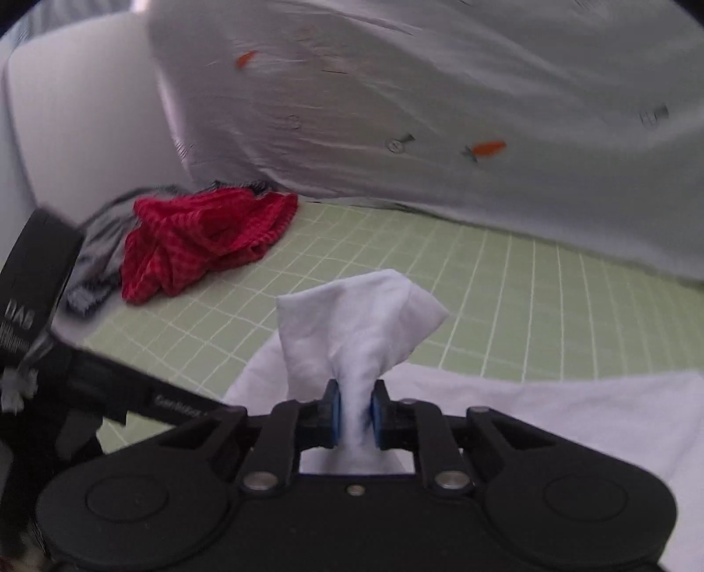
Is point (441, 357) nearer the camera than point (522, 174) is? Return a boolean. True
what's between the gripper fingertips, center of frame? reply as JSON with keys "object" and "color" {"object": "cloth", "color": "white"}
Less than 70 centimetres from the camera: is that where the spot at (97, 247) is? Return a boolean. True
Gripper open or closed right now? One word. closed
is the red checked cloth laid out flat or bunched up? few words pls bunched up in a pile
